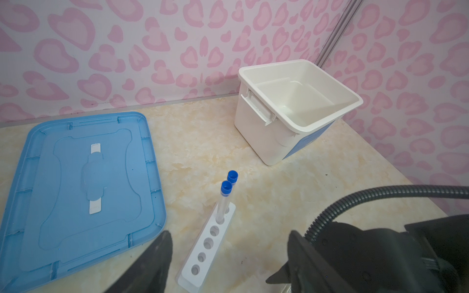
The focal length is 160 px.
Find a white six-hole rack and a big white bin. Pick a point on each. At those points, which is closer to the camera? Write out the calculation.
White six-hole rack: at (208, 249), depth ~ 28.2 cm
Big white bin: at (255, 142), depth ~ 47.5 cm
Compare the depths: 28.2 < 47.5
Closer: white six-hole rack
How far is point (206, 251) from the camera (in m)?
0.279
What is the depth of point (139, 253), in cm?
29.8
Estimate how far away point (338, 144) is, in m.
0.617
